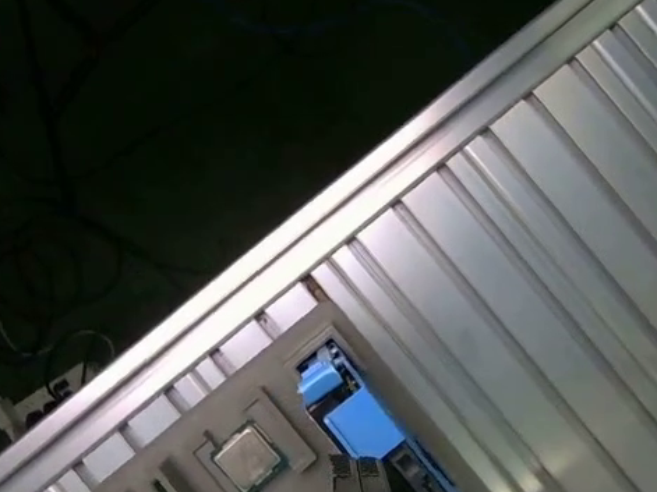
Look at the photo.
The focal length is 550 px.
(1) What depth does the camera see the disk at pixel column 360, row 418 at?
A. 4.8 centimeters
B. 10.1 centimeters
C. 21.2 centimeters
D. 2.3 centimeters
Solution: C.
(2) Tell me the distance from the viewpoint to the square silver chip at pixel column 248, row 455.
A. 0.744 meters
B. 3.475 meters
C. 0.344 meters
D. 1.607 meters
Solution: C.
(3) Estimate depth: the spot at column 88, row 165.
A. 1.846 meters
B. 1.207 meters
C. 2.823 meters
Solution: B.
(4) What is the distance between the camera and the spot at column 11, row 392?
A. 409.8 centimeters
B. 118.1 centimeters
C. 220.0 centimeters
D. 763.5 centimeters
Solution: B.
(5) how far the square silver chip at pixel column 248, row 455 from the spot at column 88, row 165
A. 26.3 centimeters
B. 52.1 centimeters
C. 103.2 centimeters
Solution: C.
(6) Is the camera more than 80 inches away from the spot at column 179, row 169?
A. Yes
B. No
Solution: B.
